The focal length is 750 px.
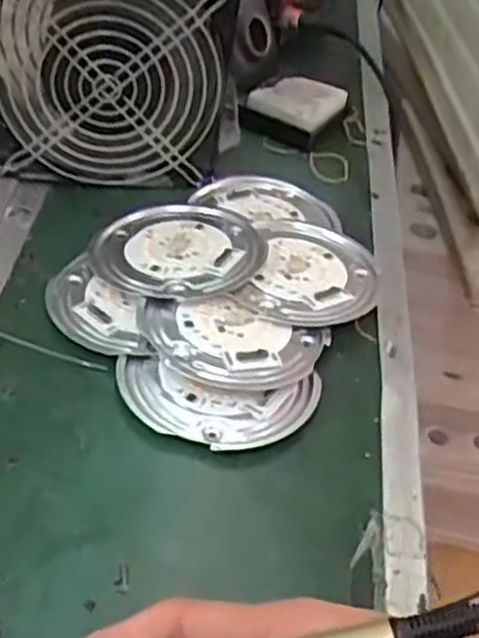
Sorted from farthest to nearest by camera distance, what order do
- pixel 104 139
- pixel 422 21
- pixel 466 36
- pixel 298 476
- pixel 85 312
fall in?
pixel 422 21 → pixel 466 36 → pixel 104 139 → pixel 85 312 → pixel 298 476

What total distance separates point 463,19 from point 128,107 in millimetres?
472

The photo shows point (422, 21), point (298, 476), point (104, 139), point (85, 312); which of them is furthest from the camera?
point (422, 21)

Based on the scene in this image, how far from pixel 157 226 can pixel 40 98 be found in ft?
0.350

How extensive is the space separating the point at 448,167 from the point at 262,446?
0.560 meters

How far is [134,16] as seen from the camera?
0.443 meters

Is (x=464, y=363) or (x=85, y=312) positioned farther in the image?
(x=464, y=363)

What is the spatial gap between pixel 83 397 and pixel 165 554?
99mm

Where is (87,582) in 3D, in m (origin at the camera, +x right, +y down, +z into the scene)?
(-0.066, 0.115, 0.317)

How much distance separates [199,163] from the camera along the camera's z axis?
52.2 cm

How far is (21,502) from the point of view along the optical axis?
0.341m

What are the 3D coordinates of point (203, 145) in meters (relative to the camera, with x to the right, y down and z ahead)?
(-0.024, -0.116, 0.511)

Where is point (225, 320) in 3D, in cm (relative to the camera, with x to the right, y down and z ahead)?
(-0.8, 0.2, 42.1)

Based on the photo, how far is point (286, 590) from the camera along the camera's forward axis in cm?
32.5

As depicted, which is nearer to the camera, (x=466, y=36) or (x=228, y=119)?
(x=228, y=119)

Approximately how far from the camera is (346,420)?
0.393 m

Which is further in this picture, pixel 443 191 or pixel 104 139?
pixel 443 191

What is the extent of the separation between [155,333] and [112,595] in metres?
0.146

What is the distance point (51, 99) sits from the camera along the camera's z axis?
47.5 cm

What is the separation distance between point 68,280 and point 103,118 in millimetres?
112

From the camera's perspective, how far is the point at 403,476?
14.45 inches

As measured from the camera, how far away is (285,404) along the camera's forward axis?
388 mm

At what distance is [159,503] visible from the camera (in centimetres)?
34.4
